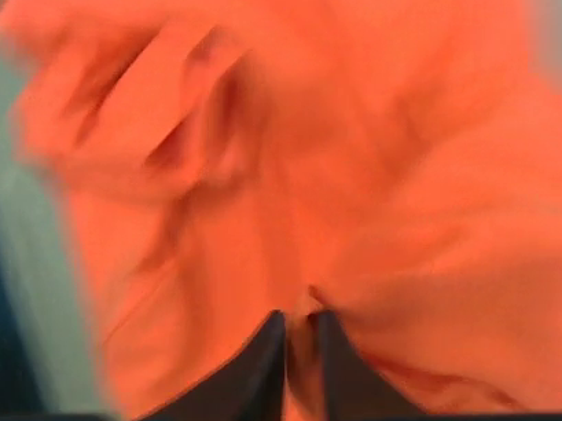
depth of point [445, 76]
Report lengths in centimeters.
22.2 cm

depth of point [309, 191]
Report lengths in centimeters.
24.1 cm

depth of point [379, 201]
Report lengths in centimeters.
23.2 cm

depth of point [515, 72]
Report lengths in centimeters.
21.7 cm

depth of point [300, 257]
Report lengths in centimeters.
24.3 cm

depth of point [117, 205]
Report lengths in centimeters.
24.8 cm

